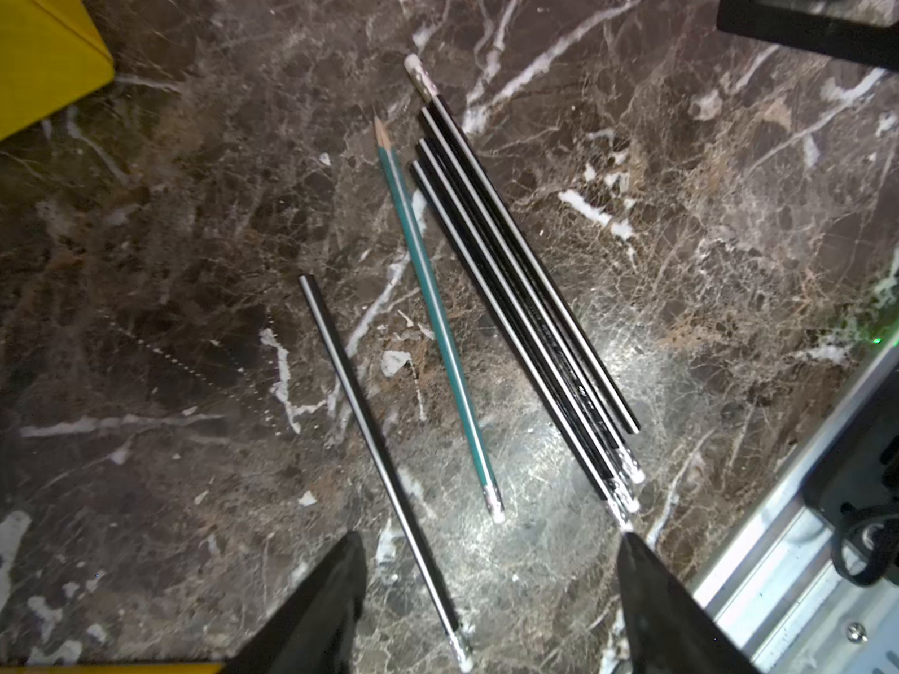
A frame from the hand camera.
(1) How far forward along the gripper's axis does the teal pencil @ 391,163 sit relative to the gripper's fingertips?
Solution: 4.7 inches
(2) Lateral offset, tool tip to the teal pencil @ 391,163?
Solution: 1.7 inches left
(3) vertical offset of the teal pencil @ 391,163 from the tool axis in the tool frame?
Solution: 3.0 inches up
